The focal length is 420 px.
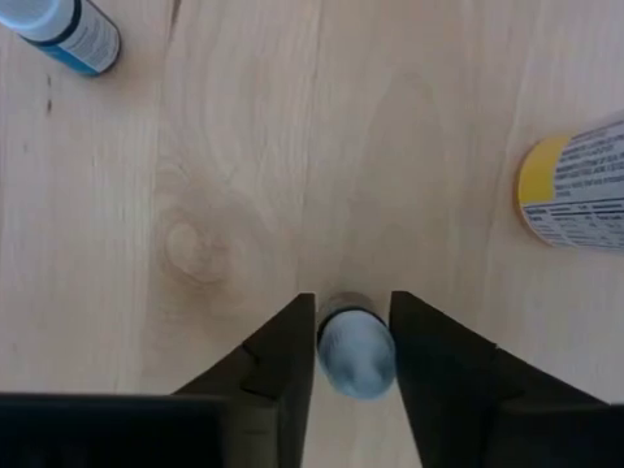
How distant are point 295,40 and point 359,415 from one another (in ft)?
0.383

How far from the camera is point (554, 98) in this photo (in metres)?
0.129

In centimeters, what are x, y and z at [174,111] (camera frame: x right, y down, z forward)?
(-4.2, -3.7, 12.7)

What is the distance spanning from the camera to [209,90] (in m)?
0.127

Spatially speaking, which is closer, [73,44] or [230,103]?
[73,44]

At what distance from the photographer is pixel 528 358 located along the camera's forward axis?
0.132 m

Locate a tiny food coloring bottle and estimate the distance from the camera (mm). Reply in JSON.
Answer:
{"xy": [354, 354], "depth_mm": 89}

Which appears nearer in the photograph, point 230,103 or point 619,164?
point 619,164

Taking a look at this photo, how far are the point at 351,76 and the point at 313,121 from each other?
0.018m

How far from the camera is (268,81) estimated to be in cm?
12.7

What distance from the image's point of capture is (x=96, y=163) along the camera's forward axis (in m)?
0.127

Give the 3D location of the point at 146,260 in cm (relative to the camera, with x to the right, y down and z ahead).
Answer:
(-5.1, 0.8, 12.8)

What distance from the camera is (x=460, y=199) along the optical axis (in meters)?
0.130

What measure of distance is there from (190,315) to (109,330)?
0.026 m

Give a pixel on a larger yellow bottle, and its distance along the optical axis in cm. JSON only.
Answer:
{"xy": [616, 176], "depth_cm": 8.4}

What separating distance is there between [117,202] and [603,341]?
0.514 ft

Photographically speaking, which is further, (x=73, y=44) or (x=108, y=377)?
(x=108, y=377)

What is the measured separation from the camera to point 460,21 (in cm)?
12.8

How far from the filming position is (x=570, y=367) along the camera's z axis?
13.2 cm
